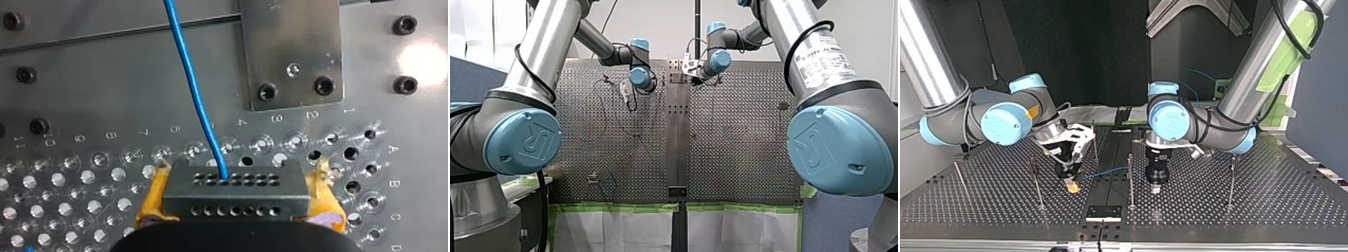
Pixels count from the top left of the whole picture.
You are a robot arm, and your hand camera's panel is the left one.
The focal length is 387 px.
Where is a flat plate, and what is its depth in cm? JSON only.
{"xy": [291, 52], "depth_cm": 21.0}
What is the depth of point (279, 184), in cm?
12.4
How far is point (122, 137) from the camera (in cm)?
23.9
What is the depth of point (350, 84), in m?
0.215
